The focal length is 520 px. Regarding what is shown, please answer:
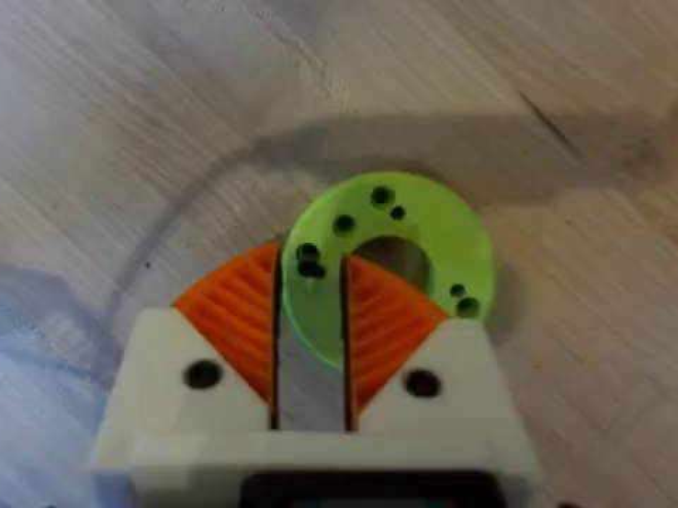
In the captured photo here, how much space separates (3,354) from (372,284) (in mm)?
189

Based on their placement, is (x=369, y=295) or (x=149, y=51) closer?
(x=369, y=295)

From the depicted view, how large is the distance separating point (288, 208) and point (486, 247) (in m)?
0.084

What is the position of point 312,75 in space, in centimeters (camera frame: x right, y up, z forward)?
(-1.1, 7.6, 21.8)

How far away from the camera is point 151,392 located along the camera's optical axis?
0.135m

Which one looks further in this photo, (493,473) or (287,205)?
(287,205)

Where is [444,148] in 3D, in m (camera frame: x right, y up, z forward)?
(0.044, 0.045, 0.223)

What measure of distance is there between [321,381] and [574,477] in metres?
0.125

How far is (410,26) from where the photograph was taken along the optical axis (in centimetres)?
21.4

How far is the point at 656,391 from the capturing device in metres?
0.242

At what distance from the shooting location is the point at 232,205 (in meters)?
0.227

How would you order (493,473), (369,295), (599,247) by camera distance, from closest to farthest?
(493,473) < (369,295) < (599,247)

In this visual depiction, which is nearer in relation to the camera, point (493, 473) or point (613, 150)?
point (493, 473)

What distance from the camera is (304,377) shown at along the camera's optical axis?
242 millimetres

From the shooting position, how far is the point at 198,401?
13.2 cm

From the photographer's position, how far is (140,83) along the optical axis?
218mm

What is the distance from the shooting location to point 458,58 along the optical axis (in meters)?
0.217

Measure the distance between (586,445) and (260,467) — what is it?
19.6 centimetres

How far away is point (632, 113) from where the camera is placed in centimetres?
22.0

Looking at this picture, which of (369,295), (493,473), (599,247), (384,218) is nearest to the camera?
(493,473)

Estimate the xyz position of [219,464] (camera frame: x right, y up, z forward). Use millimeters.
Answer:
(-25, -44, 107)

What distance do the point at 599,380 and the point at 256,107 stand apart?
0.194 metres

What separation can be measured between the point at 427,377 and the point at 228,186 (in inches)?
4.94
